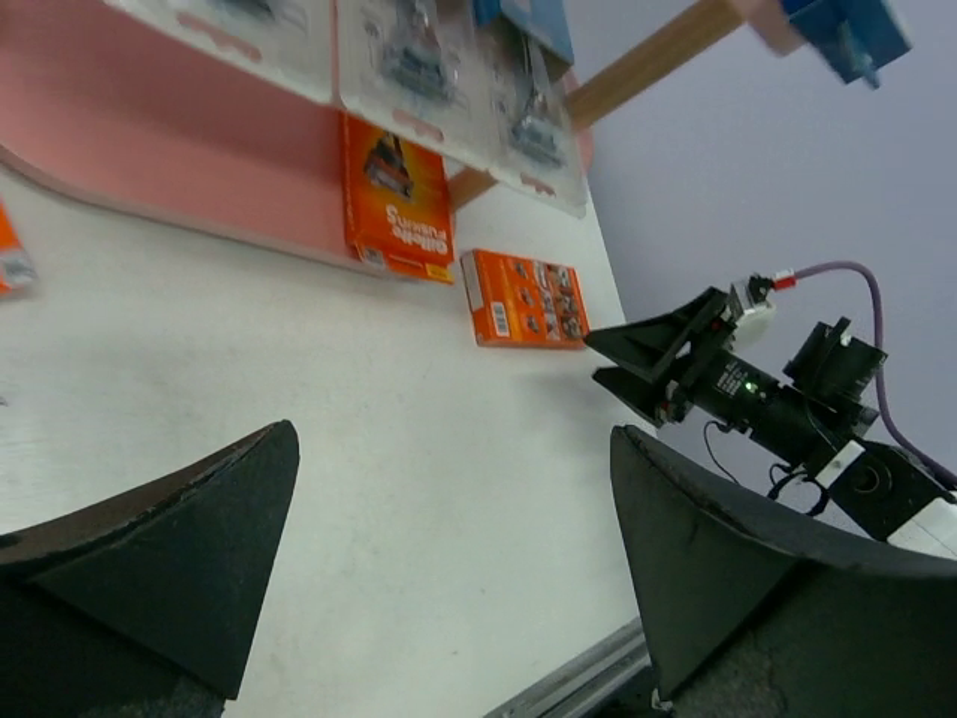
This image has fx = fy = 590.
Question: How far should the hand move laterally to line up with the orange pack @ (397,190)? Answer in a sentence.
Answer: For the fingers to line up with the orange pack @ (397,190), the hand should shift 67 millimeters left.

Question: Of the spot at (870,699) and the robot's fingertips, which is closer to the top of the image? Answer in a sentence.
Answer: The robot's fingertips are closer to the top edge than the spot at (870,699).

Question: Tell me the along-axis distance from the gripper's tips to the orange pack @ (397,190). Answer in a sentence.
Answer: Measured along the approach axis, the fingertips are short of the orange pack @ (397,190) by 350 millimeters.

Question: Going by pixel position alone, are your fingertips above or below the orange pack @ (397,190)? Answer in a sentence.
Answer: In the frame, the fingertips are below the orange pack @ (397,190).

